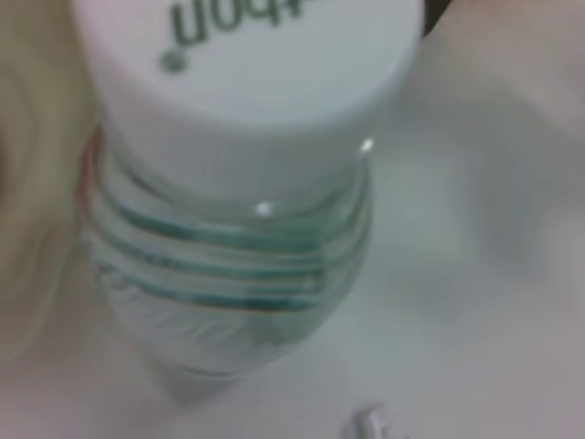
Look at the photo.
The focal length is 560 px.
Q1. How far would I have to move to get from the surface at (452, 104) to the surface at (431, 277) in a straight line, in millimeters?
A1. 84 mm

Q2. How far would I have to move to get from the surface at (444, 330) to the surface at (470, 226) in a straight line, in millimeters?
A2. 48 mm

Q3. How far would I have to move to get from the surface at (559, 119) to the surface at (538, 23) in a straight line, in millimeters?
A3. 54 mm

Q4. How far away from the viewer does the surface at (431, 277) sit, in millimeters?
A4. 233 mm

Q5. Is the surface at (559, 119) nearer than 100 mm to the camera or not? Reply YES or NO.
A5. NO

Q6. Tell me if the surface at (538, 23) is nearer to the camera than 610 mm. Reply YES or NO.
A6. YES

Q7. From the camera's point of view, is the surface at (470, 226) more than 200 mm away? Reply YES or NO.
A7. YES

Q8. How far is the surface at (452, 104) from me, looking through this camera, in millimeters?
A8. 261 mm

